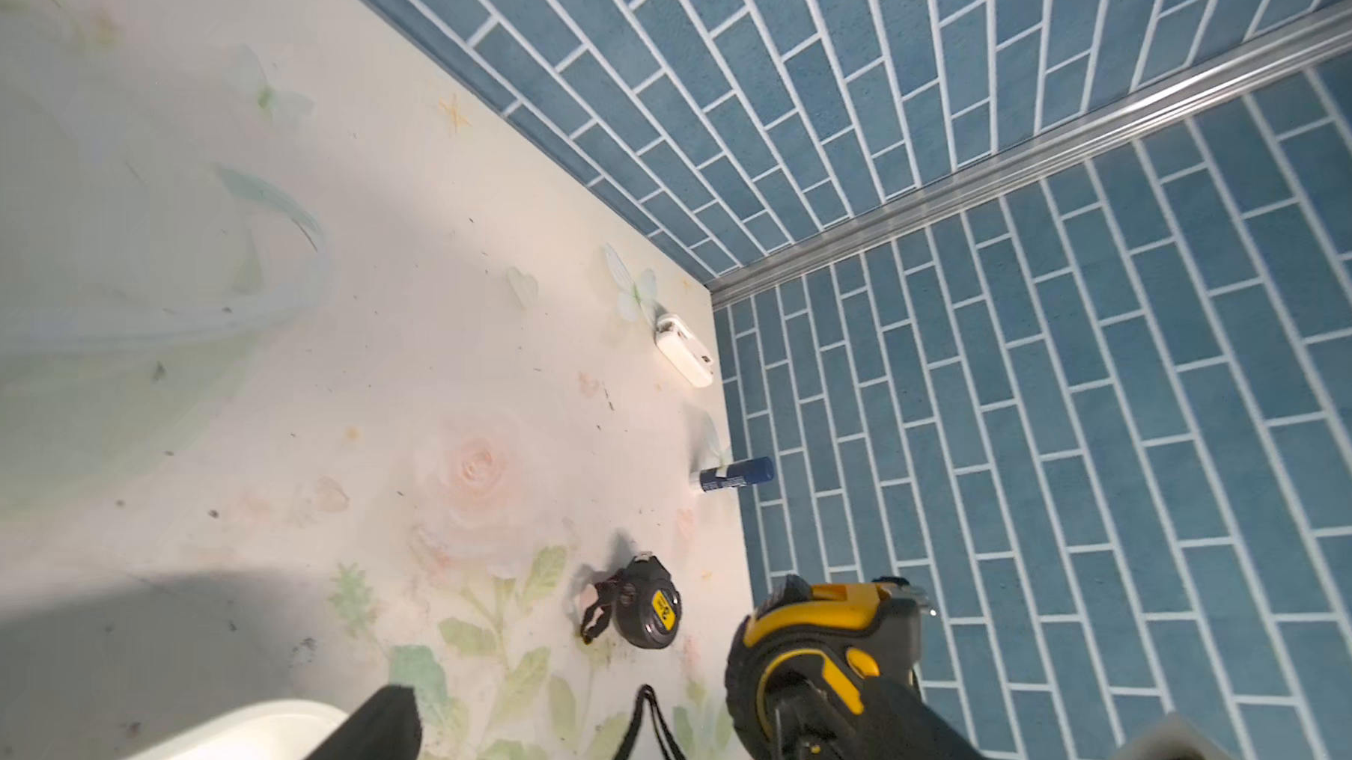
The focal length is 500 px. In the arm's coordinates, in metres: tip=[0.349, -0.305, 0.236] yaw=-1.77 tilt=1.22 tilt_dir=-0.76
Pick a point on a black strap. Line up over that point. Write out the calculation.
Black strap: at (638, 733)
Spot straight below the gripper: (197, 676)
Gap right in the picture: about 0.324 m
Gap up in the picture: about -0.046 m
Picture right, in the arm's axes = (cos(yaw), sin(yaw)) = (cos(-1.77), sin(-1.77)) = (-0.198, -0.980)
Picture up, in the arm's axes = (-sin(yaw), cos(yaw)) = (0.980, -0.198)
Move = gap right * picture right + gap up * picture up = 0.324 * (-0.198, -0.980) + (-0.046) * (0.980, -0.198) = (-0.109, -0.308) m
Goal = tip + move = (0.349, -0.305) + (-0.109, -0.308) = (0.240, -0.613) m
Length of the move = sqrt((-0.109)^2 + (-0.308)^2) = 0.327 m
Lined up already (within 0.02 m)? 0.327 >= 0.02, so no
